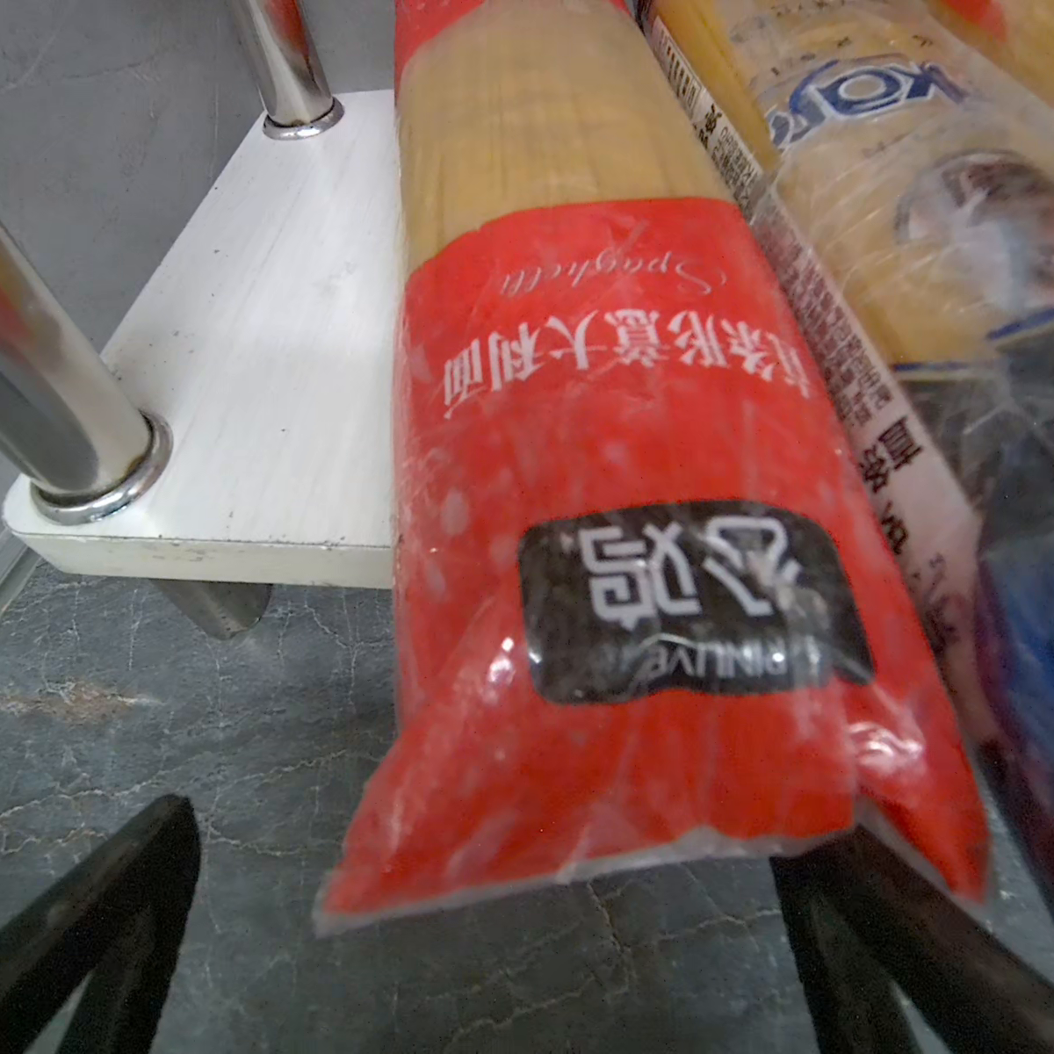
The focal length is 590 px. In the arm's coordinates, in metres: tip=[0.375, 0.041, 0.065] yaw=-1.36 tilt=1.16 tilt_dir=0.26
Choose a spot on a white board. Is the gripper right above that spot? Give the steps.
White board: at (263, 365)
Where the gripper would land: (479, 841)
Offset right in the picture: about -0.052 m
Offset up in the picture: about 0.099 m
Picture right, in the arm's axes = (cos(yaw), sin(yaw)) = (cos(-1.36), sin(-1.36)) = (0.209, -0.978)
Picture up, in the arm's axes = (-sin(yaw), cos(yaw)) = (0.978, 0.209)
Move = offset right * picture right + offset up * picture up = -0.052 * (0.209, -0.978) + 0.099 * (0.978, 0.209) = (0.086, 0.072) m
Goal = tip + move = (0.375, 0.041) + (0.086, 0.072) = (0.461, 0.113) m
Distance to move = sqrt(0.086^2 + 0.072^2) = 0.112 m
Lined up (within 0.02 m)? 0.112 >= 0.02, so no
